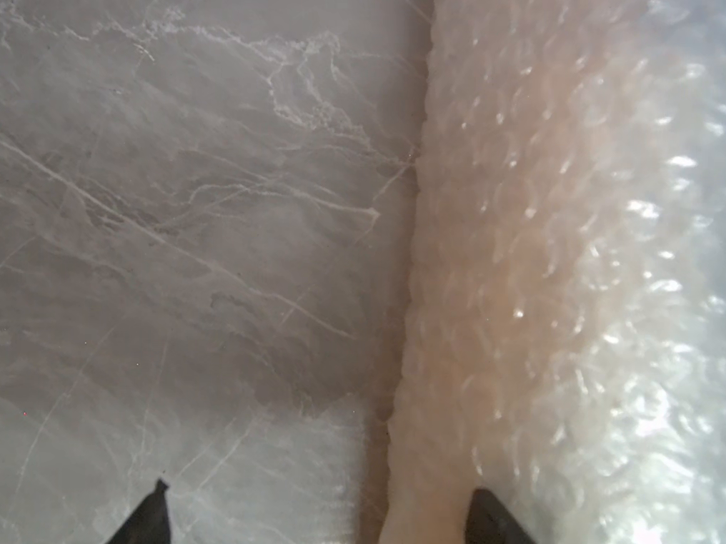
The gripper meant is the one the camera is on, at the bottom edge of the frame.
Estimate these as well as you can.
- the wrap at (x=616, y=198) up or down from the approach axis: up
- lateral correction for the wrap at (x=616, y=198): right
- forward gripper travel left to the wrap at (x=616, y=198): 2.4 cm
